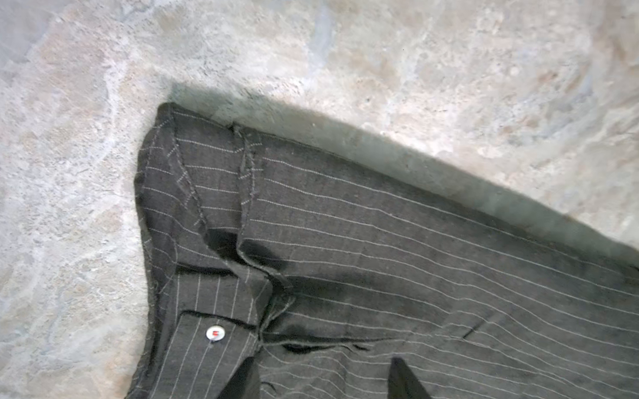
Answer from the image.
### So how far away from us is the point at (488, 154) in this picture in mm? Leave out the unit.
185

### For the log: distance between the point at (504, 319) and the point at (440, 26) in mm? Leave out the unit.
209

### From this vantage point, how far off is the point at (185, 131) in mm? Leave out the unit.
143

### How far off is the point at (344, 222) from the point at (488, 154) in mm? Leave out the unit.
101

